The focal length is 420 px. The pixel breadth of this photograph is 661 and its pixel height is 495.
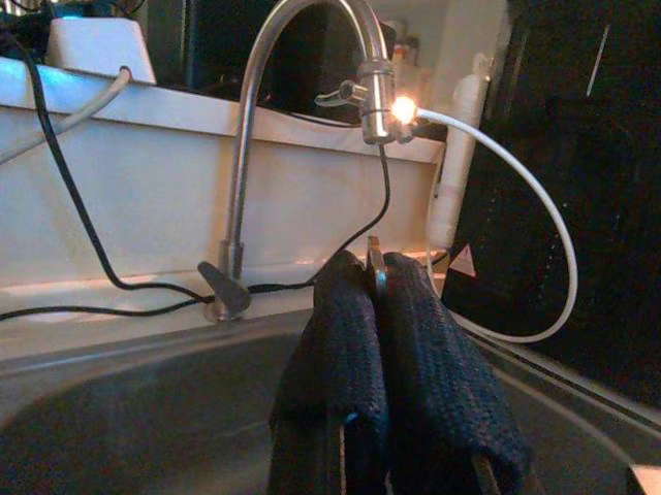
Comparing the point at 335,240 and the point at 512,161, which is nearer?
the point at 512,161

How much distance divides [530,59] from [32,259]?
58.8 centimetres

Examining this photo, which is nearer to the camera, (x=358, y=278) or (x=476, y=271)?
(x=358, y=278)

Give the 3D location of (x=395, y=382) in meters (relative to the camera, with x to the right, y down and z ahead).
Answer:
(0.009, 0.021, 0.065)

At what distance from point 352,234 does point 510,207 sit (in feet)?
0.75

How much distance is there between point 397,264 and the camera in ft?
0.29

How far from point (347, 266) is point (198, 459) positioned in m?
0.44

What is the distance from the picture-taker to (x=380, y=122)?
0.982 feet

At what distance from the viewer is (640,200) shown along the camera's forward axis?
426 millimetres

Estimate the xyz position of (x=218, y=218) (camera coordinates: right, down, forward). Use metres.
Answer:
(-0.134, -0.036, 0.476)

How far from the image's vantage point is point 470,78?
56.1cm

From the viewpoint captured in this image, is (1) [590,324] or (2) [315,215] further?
(2) [315,215]

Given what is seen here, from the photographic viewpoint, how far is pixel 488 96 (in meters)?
0.56

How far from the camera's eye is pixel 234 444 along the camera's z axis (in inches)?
18.39

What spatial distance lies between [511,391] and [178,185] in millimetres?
424

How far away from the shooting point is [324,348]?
0.07 metres

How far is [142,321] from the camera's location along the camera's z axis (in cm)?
43.3
